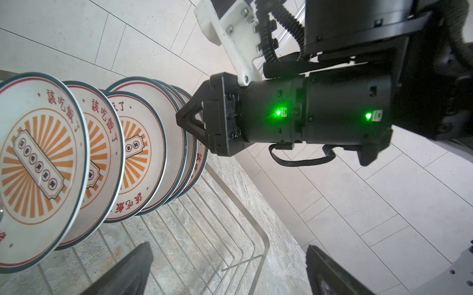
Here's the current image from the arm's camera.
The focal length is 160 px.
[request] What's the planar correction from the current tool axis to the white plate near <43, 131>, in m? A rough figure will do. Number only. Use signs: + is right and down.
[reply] (-0.19, -0.03)
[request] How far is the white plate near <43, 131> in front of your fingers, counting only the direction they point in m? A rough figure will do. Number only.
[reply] 0.11
